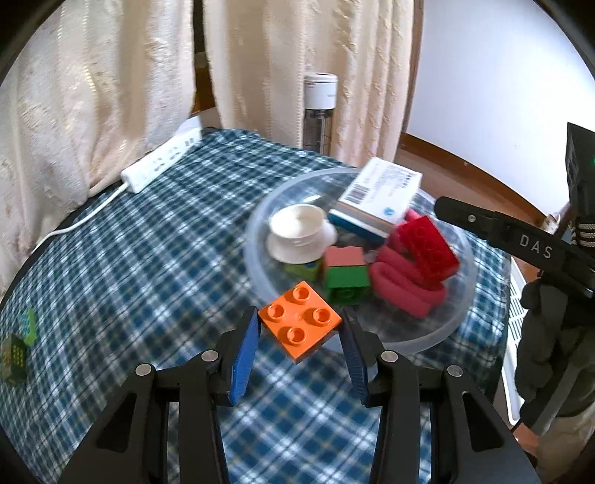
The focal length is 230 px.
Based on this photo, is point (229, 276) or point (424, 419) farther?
point (229, 276)

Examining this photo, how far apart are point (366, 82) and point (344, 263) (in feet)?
3.352

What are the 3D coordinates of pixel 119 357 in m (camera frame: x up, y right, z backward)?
(-0.098, -0.167, -0.148)

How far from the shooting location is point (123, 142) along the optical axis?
302 mm

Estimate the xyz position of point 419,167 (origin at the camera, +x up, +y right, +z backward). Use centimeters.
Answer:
(80.6, 115.1, -186.0)

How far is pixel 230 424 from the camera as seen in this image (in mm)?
126

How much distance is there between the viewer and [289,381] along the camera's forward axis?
150mm

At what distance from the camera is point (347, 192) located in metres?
0.231

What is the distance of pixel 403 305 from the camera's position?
0.570 ft

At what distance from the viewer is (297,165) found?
338 millimetres

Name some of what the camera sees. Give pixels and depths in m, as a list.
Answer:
- blue plaid tablecloth [156,261]: 0.220 m
- white power strip [162,160]: 0.338 m

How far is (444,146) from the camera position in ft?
6.136

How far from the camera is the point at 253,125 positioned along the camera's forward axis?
0.518 meters

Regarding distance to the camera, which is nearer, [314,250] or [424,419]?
[424,419]

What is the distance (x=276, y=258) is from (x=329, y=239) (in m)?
0.052

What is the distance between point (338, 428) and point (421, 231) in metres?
0.182

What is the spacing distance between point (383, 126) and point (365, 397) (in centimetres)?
141.9

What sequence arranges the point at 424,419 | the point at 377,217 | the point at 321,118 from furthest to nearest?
the point at 321,118 > the point at 377,217 > the point at 424,419
